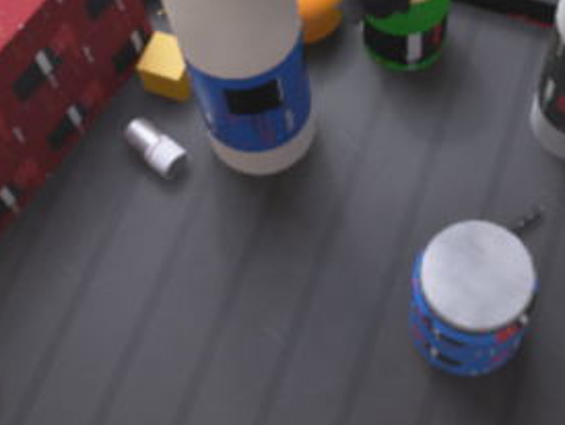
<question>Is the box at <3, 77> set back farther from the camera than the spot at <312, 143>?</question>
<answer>No.</answer>
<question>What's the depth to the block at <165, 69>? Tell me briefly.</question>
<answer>32.7 inches.</answer>
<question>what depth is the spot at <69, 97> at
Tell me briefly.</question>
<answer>Somewhere near 31.8 inches.</answer>
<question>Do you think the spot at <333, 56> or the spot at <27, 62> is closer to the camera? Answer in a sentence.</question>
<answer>The closer one is the spot at <27, 62>.</answer>
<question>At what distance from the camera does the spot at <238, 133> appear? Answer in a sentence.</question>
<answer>It's 30.0 inches away.</answer>
